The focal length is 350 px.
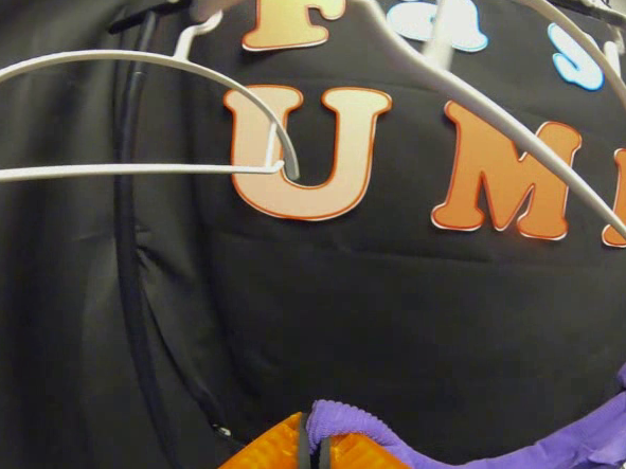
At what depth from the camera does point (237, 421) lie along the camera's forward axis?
90.0cm

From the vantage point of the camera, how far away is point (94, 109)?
52.7cm

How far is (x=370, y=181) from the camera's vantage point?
2.101ft

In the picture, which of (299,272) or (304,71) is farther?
(299,272)

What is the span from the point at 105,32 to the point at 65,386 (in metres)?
0.820

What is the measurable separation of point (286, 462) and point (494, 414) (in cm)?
104.6

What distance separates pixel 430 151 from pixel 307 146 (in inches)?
9.36

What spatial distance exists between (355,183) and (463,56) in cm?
43.4

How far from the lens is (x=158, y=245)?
0.684m

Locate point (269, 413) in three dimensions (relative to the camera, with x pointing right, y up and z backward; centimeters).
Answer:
(-13.3, -60.9, -88.2)

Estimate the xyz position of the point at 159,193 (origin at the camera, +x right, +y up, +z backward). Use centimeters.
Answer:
(-32.8, 10.4, -66.9)

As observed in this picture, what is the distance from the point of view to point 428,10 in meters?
0.549

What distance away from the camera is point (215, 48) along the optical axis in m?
0.605

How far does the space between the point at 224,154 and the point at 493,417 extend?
112.0cm

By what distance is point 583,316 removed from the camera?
665 mm

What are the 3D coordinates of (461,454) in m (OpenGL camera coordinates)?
(0.519, -0.857, -0.852)

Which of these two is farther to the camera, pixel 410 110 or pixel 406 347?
pixel 406 347

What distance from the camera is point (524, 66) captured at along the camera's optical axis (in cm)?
58.6

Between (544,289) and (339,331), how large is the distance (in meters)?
0.524

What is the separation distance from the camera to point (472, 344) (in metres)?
0.741

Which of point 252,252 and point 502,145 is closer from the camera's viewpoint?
point 502,145
